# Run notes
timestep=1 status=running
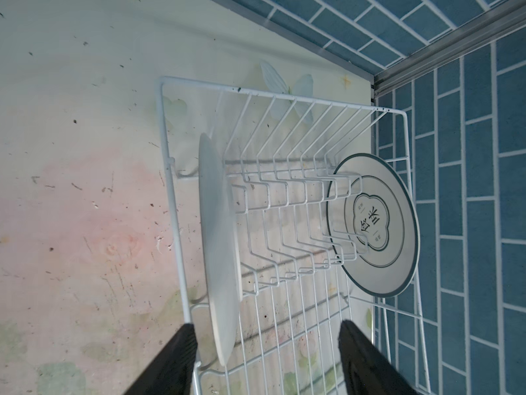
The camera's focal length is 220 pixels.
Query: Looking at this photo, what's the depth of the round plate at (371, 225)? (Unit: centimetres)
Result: 30.6 cm
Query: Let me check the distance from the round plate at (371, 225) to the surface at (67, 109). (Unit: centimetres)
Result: 37.6 cm
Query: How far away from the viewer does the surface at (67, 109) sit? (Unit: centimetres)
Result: 22.8 cm
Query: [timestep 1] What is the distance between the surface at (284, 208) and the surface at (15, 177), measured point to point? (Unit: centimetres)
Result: 30.1 cm
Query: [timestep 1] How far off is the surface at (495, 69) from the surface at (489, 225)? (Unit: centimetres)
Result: 24.5 cm
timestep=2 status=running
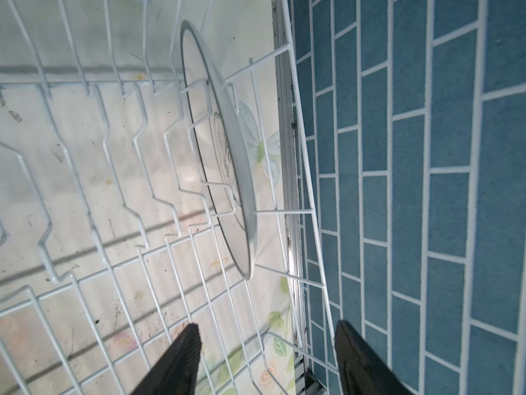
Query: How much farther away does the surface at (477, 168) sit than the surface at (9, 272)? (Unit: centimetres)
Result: 4.6 cm
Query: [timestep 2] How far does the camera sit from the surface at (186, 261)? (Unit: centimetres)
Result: 26.5 cm
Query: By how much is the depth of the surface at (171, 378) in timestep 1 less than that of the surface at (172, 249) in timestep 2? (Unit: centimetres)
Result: 18.5 cm
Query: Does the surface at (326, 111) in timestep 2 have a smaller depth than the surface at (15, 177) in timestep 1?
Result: no
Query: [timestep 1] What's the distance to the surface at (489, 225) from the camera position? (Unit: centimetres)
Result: 36.2 cm
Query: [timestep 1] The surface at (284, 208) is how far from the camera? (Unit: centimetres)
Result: 35.3 cm
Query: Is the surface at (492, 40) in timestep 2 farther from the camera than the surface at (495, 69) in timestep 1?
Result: no
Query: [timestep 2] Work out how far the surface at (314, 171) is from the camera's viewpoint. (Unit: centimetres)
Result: 40.0 cm
